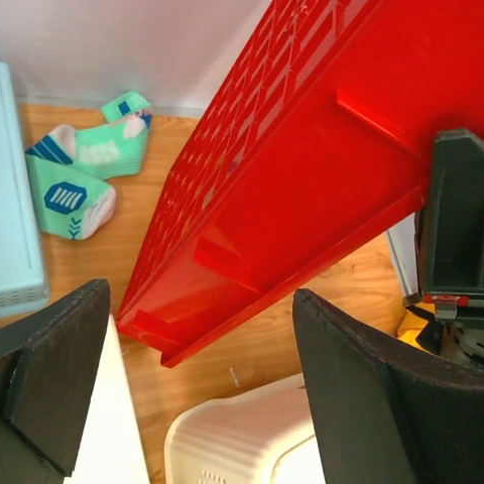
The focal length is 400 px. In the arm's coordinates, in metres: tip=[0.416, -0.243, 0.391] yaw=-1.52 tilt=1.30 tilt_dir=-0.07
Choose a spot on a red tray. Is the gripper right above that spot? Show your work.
Red tray: at (307, 156)
Spot straight below the gripper: (87, 365)
Offset right in the picture ≈ 0.055 m
Offset up in the picture ≈ 0.078 m
Picture right, in the arm's axes = (cos(yaw), sin(yaw)) = (cos(-1.52), sin(-1.52)) = (0.051, -0.999)
Picture up, in the arm's axes = (-sin(yaw), cos(yaw)) = (0.999, 0.051)
Move = offset right × picture right + offset up × picture up = 0.055 × (0.051, -0.999) + 0.078 × (0.999, 0.051) = (0.081, -0.051) m
Goal = tip + move = (0.416, -0.243) + (0.081, -0.051) = (0.497, -0.294) m
Length of the move = √(0.081² + (-0.051)²) = 0.096 m
Lined up (within 0.02 m)? 0.096 ≥ 0.02, so no
